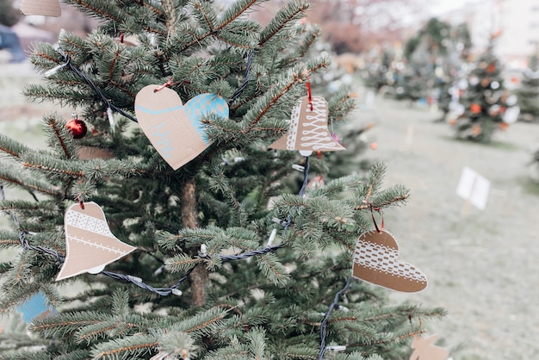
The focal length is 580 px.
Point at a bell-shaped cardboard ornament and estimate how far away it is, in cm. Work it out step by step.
Position in the image: (89, 241)
Edge pixels: (89, 202), (90, 273)
Size in the image = √((90 − 89)² + (273 − 202)²) = 71 px
Real size ≈ 11.0 cm
Depth = focal length × real size ÷ size in the image = 580 × 11.0 ÷ 71 = 89.9 cm
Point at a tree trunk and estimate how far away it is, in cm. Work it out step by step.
Position in the image: (194, 224)
Edge pixels: (187, 181), (201, 305)
Size in the image = √((201 − 187)² + (305 − 181)²) = 125 px
Real size ≈ 23.8 cm
Depth = focal length × real size ÷ size in the image = 580 × 23.8 ÷ 125 = 110.4 cm
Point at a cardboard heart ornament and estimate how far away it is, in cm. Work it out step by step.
Position in the image: (176, 122)
Edge pixels: (135, 107), (205, 133)
Size in the image = √((205 − 135)² + (133 − 107)²) = 75 px
Real size ≈ 11.6 cm
Depth = focal length × real size ÷ size in the image = 580 × 11.6 ÷ 75 = 89.7 cm
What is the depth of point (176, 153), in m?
0.906
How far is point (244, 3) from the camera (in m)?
0.886
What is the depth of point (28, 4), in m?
0.922
